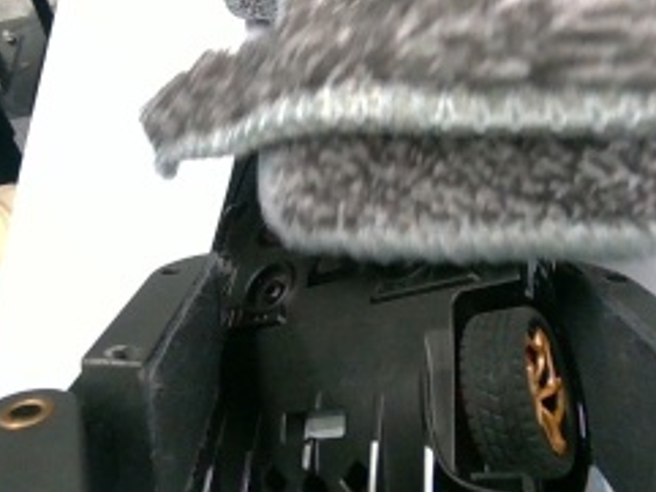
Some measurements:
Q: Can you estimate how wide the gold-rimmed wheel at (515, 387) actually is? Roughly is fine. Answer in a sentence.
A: A grasp on the gold-rimmed wheel at (515, 387) requires a jaw opening of about 13 millimetres.
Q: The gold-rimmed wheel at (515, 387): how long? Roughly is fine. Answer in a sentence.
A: At its longest, the gold-rimmed wheel at (515, 387) measures roughly 19 millimetres.
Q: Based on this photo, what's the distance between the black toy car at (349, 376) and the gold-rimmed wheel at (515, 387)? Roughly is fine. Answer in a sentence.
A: The vector from the black toy car at (349, 376) to the gold-rimmed wheel at (515, 387) has a length of 22 millimetres.
